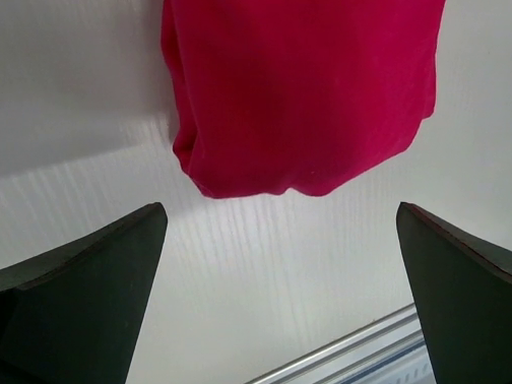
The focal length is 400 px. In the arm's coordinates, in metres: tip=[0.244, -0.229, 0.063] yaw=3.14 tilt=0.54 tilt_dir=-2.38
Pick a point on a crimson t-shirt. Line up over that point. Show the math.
Crimson t-shirt: pixel (303, 48)
Spot straight below the gripper: (272, 199)
Gap right in the picture ≈ 0.011 m
Gap up in the picture ≈ 0.058 m
Picture right, in the arm's axes = (cos(yaw), sin(yaw)) = (cos(3.14), sin(3.14)) = (-1.000, 0.002)
Picture up, in the arm's axes = (-sin(yaw), cos(yaw)) = (-0.002, -1.000)
Move = gap right × picture right + gap up × picture up = 0.011 × (-1.000, 0.002) + 0.058 × (-0.002, -1.000) = (-0.011, -0.058) m
New position = tip + move = (0.244, -0.229) + (-0.011, -0.058) = (0.233, -0.287) m
Length of the move = √((-0.011)² + (-0.058)²) = 0.059 m
Lined up already (within 0.02 m)? 0.059 ≥ 0.02, so no
